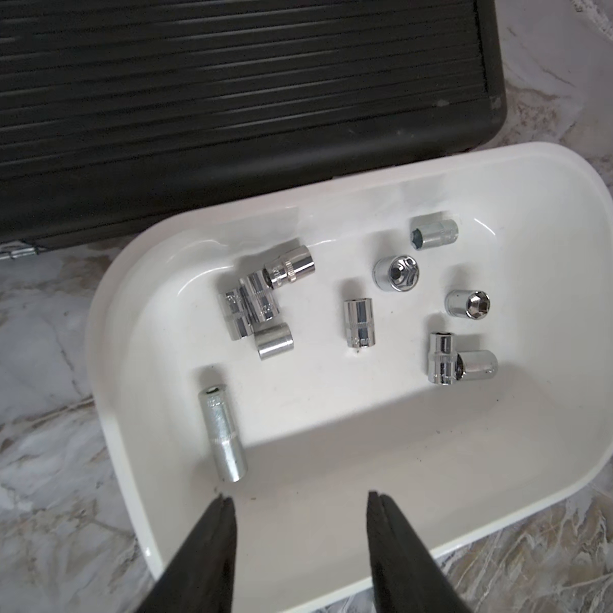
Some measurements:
Gripper needs to go left or right to reach the storage box seen at [106, 340]?
Answer: left
Gripper needs to go left or right to reach the black ribbed case seen at [137, 105]?
Answer: left
Robot self-check: advance 50 mm in gripper direction; still short of the black ribbed case seen at [137, 105]? Write 1 for yes and 0 for no.
Answer: 1
